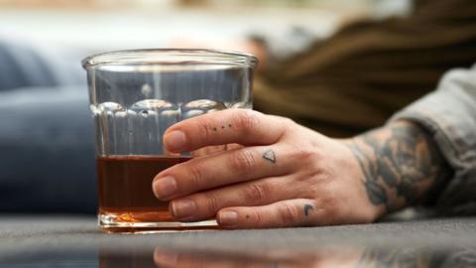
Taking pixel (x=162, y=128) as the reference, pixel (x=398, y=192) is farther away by 11.9 centimeters.
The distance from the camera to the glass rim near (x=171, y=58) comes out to 61.4 centimeters.
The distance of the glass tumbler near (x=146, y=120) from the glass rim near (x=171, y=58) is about 3.4 centimeters.
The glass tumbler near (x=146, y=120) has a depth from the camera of 61.4 centimeters.
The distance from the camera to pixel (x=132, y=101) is 61.7 centimeters.
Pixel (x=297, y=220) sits 65.6 centimeters from the camera.
